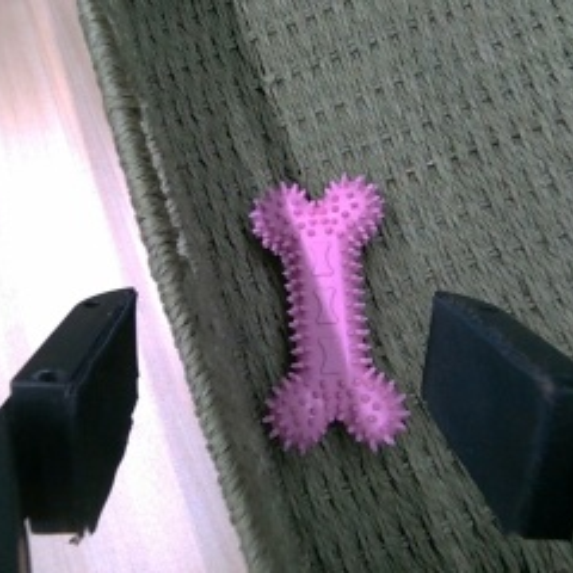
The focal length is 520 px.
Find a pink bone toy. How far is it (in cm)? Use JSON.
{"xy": [328, 313], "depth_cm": 21.8}
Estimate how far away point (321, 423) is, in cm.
21.1
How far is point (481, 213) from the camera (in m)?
0.244
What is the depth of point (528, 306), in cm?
23.3
